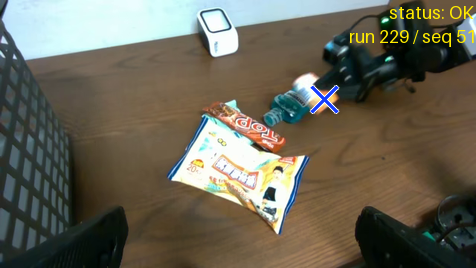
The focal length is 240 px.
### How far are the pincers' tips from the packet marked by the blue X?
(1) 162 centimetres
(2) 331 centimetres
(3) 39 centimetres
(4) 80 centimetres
(3) 39 centimetres

